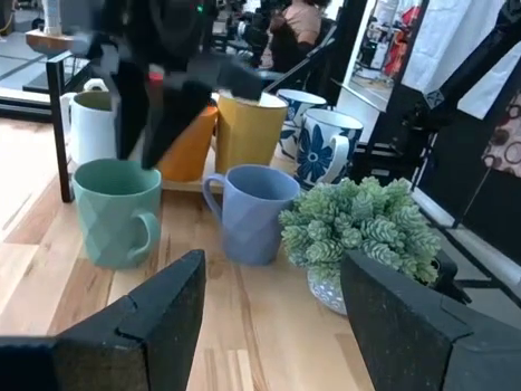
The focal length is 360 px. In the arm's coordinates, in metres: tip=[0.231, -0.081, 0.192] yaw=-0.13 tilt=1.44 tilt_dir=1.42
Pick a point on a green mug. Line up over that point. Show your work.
Green mug: at (117, 211)
Spot straight below the gripper: below the image
Offset right in the image ≈ -0.116 m
Offset up in the image ≈ 0.218 m
Image right, in the arm's axes = (cos(yaw), sin(yaw)) = (cos(-0.13), sin(-0.13)) = (0.992, -0.130)
Image up, in the arm's axes = (-sin(yaw), cos(yaw)) = (0.130, 0.992)
Move = offset right * image right + offset up * image up = -0.116 * (0.992, -0.130) + 0.218 * (0.130, 0.992) = (-0.087, 0.231) m
New position = tip + move = (0.231, -0.081) + (-0.087, 0.231) = (0.144, 0.150) m
Length of the move = sqrt((-0.087)^2 + 0.231^2) = 0.247 m
Lined up before moving (within 0.02 m)? 0.247 >= 0.02, so no
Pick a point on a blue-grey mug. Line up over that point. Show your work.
Blue-grey mug: at (257, 236)
Spot straight below the gripper: below the image
Offset right in the image ≈ 0.029 m
Offset up in the image ≈ 0.263 m
Image right, in the arm's axes = (cos(yaw), sin(yaw)) = (cos(-0.13), sin(-0.13)) = (0.992, -0.130)
Image up, in the arm's axes = (-sin(yaw), cos(yaw)) = (0.130, 0.992)
Move = offset right * image right + offset up * image up = 0.029 * (0.992, -0.130) + 0.263 * (0.130, 0.992) = (0.063, 0.257) m
New position = tip + move = (0.231, -0.081) + (0.063, 0.257) = (0.294, 0.176) m
Length of the move = sqrt(0.063^2 + 0.257^2) = 0.265 m
Lined up before moving (within 0.02 m)? 0.265 >= 0.02, so no
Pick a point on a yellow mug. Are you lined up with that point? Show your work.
Yellow mug: at (249, 118)
Spot straight below the gripper: below the image
Offset right in the image ≈ 0.001 m
Offset up in the image ≈ 0.368 m
Image right, in the arm's axes = (cos(yaw), sin(yaw)) = (cos(-0.13), sin(-0.13)) = (0.992, -0.130)
Image up, in the arm's axes = (-sin(yaw), cos(yaw)) = (0.130, 0.992)
Move = offset right * image right + offset up * image up = 0.001 * (0.992, -0.130) + 0.368 * (0.130, 0.992) = (0.049, 0.365) m
New position = tip + move = (0.231, -0.081) + (0.049, 0.365) = (0.280, 0.284) m
Length of the move = sqrt(0.049^2 + 0.365^2) = 0.368 m
Lined up (within 0.02 m)? 0.368 >= 0.02, so no
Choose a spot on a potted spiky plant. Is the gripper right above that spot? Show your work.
Potted spiky plant: at (363, 217)
Spot straight below the gripper: below the image
Offset right in the image ≈ 0.115 m
Offset up in the image ≈ 0.207 m
Image right, in the arm's axes = (cos(yaw), sin(yaw)) = (cos(-0.13), sin(-0.13)) = (0.992, -0.130)
Image up, in the arm's axes = (-sin(yaw), cos(yaw)) = (0.130, 0.992)
Move = offset right * image right + offset up * image up = 0.115 * (0.992, -0.130) + 0.207 * (0.130, 0.992) = (0.141, 0.190) m
New position = tip + move = (0.231, -0.081) + (0.141, 0.190) = (0.372, 0.109) m
Length of the move = sqrt(0.141^2 + 0.190^2) = 0.237 m
Lined up (within 0.02 m)? 0.237 >= 0.02, so no
